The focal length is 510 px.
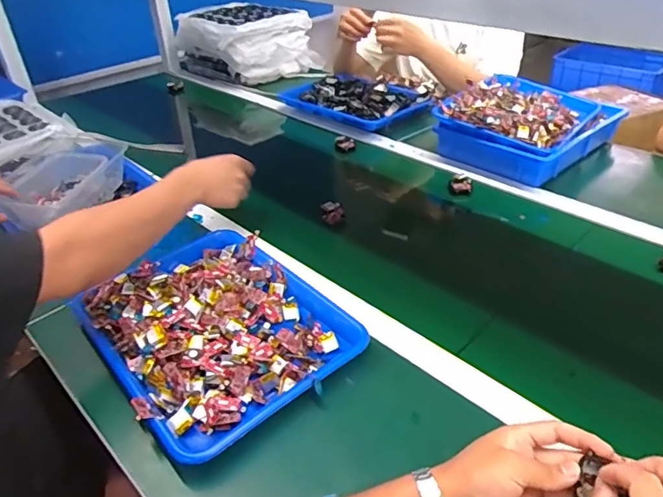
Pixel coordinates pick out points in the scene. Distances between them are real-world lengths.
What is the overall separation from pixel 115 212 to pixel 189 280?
0.12 m

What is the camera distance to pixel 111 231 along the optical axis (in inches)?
23.09

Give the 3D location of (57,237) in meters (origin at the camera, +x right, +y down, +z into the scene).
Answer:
(-0.283, -0.012, 0.530)

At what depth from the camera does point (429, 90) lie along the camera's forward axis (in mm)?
1229

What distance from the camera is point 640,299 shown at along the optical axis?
45.75 inches

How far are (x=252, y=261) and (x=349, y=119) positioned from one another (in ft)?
1.66

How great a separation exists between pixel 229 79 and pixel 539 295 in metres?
1.01

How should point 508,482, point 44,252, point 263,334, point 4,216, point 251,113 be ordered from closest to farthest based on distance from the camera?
1. point 508,482
2. point 44,252
3. point 263,334
4. point 4,216
5. point 251,113

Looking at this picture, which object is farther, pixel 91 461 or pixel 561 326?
pixel 561 326

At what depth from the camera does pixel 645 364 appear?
3.691 ft

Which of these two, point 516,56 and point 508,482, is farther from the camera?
point 516,56

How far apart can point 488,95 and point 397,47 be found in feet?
0.72

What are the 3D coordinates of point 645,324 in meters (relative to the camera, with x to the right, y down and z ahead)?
(0.698, 0.169, 1.145)

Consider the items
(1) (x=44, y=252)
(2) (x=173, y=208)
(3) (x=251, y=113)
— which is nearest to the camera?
(1) (x=44, y=252)

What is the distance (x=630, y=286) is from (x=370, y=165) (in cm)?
66.6

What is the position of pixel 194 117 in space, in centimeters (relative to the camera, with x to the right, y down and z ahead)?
(-42.4, -40.8, 158.4)

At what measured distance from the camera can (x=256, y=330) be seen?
610 mm

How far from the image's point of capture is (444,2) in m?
0.42

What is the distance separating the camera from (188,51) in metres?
1.51

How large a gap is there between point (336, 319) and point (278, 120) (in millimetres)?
863

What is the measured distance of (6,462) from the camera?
0.63m

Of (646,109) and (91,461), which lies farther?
(646,109)

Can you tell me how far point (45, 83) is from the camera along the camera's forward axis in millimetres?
1736
